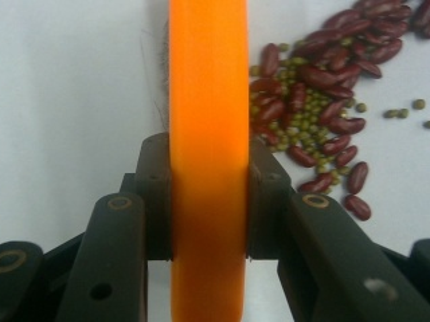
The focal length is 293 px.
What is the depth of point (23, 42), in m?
0.150
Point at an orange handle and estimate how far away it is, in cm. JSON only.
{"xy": [208, 80], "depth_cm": 7.1}
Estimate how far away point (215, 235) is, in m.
0.075
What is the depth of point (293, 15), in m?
0.141
